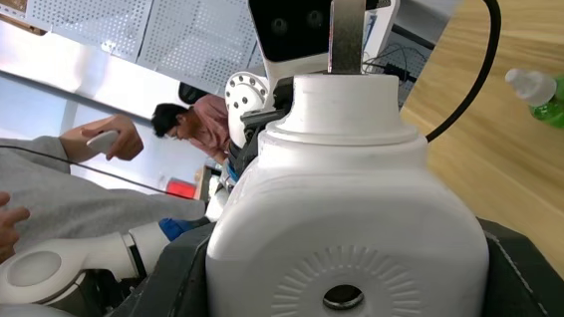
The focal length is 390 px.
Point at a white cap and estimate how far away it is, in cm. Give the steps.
Pixel: (534, 87)
Edges: (506, 74), (552, 97)
Size in pixels = √((552 − 506)² + (97 − 74)²) = 51 px
Actual size ≈ 4.3 cm
Distance from the camera = focal length × actual size ÷ size in pixels = 390 × 4.3 ÷ 51 = 32.9 cm
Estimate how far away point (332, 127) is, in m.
0.073
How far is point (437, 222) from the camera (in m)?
0.071
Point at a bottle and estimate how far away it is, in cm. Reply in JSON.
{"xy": [560, 102], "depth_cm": 34.4}
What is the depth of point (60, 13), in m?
1.202
